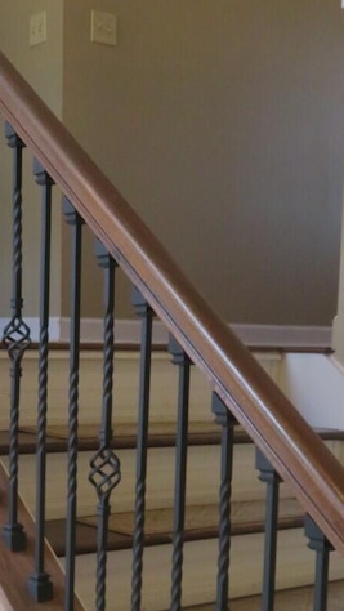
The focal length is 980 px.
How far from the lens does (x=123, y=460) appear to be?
2.39m

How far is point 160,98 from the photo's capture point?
4.01 metres

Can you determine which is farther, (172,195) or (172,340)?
(172,195)

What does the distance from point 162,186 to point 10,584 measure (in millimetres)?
2587

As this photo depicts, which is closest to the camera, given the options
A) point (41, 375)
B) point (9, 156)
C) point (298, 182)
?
point (41, 375)

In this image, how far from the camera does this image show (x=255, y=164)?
430 cm

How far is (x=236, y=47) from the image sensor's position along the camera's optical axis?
427 cm

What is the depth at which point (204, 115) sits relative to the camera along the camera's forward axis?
4.14 meters

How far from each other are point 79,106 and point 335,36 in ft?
4.64

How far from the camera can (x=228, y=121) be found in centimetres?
422

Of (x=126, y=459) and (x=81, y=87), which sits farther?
(x=81, y=87)

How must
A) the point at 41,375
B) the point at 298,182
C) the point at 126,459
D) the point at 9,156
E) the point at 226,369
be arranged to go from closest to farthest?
the point at 226,369, the point at 41,375, the point at 126,459, the point at 9,156, the point at 298,182

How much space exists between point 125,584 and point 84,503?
0.30m

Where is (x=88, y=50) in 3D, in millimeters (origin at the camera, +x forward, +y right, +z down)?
(3829, -318, -930)

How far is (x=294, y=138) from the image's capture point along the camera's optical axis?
4.43 metres

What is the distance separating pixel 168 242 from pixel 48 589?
254 cm

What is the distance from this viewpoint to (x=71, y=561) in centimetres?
149

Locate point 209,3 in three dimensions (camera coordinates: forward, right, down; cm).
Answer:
(419, 14, -118)

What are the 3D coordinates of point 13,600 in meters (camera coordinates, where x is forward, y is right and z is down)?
(1.56, -0.26, 0.49)

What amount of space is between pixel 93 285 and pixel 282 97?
1237 millimetres

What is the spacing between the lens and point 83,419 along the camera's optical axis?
2608 mm

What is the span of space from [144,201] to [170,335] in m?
2.61

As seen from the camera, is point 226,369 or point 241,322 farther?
point 241,322
